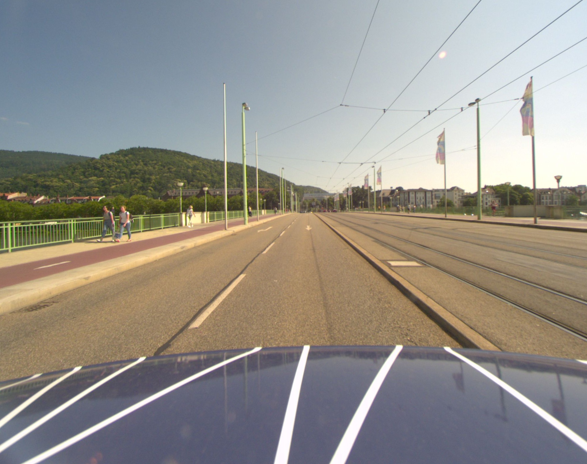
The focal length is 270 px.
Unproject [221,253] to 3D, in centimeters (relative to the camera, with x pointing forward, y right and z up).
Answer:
(1080, -272, -82)

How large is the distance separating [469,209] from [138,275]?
119 ft

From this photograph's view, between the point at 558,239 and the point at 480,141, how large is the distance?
14449 mm

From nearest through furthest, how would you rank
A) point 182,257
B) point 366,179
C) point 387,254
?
point 387,254 → point 182,257 → point 366,179

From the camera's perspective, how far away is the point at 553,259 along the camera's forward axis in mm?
7286

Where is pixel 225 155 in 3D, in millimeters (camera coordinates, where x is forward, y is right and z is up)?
(18221, -4551, 5159)

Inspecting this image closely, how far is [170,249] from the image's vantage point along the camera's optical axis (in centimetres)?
1122

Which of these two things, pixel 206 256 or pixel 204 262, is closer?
pixel 204 262

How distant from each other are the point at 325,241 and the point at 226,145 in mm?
10160

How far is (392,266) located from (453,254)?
2.66m

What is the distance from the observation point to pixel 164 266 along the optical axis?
345 inches

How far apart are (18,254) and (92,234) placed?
10.3ft

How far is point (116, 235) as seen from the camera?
12.6m

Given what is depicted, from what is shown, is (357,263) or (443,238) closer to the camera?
(357,263)

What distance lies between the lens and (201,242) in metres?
13.1

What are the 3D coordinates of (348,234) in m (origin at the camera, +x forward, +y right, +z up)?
(15.02, 3.07, -0.11)

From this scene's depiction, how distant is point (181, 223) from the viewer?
2220cm

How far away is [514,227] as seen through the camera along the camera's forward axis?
1828 centimetres

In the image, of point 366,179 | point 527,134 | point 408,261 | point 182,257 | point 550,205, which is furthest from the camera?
point 366,179

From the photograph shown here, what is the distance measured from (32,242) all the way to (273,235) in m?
10.5

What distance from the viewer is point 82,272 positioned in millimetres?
7397

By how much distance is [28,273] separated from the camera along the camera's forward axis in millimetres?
7359

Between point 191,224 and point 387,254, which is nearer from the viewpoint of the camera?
point 387,254
